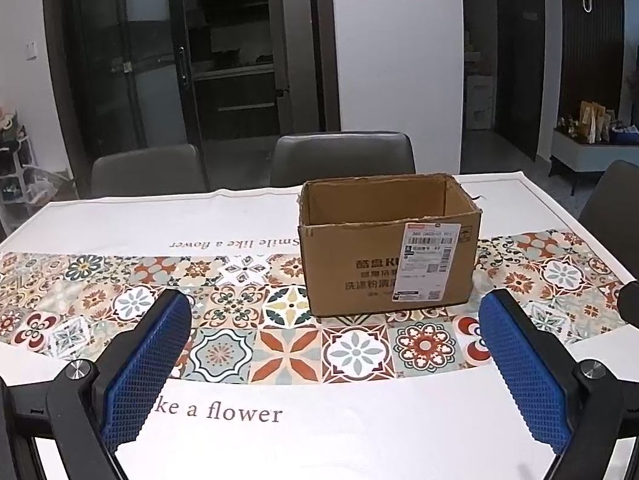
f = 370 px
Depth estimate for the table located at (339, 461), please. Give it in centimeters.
about 30.5 centimeters
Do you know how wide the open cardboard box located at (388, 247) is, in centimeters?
about 23.1 centimeters
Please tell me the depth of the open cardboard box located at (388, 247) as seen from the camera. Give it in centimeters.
about 45.8 centimeters
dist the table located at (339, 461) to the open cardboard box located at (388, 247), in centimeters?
about 26.3 centimeters
